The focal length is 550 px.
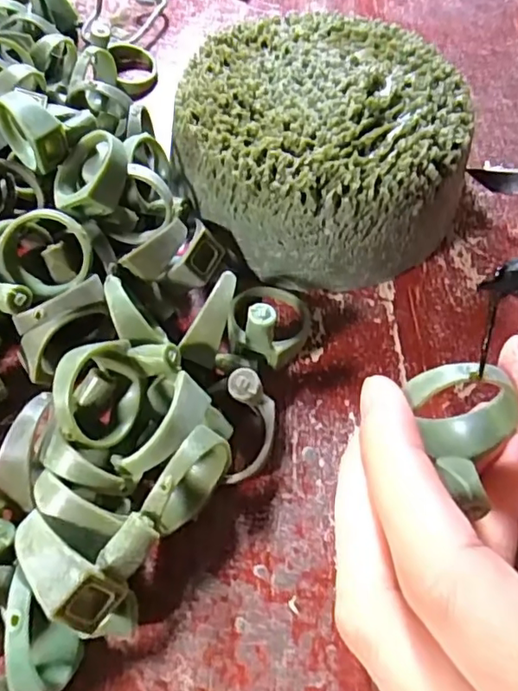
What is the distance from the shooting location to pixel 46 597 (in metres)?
0.123

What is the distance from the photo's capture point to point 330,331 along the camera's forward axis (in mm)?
185

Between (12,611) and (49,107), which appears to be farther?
(49,107)

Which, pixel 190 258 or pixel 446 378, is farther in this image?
pixel 190 258

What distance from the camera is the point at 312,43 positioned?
18.7cm

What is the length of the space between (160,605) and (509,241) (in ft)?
0.541

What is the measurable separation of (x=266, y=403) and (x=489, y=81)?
0.638ft

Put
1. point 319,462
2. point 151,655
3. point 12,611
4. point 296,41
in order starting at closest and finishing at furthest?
point 12,611, point 151,655, point 319,462, point 296,41

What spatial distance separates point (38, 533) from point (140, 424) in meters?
0.039

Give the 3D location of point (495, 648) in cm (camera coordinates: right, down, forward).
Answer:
(3.6, 4.5, 9.5)

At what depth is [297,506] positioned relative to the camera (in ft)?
0.528

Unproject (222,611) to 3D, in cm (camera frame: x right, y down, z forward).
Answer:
(-0.9, 6.4, 15.0)

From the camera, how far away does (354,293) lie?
19.2cm

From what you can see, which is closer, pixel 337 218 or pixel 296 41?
pixel 337 218

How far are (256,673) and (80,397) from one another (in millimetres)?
79

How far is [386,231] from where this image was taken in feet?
0.566

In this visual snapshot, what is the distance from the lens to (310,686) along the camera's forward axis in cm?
14.4

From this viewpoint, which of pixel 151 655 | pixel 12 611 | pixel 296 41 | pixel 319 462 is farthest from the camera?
pixel 296 41

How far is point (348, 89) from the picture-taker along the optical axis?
0.173 metres

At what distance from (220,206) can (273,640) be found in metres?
0.120

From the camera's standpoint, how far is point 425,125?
0.168 metres

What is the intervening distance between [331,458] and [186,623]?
0.182 feet

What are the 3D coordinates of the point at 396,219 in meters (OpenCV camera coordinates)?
(0.043, -0.040, 0.169)
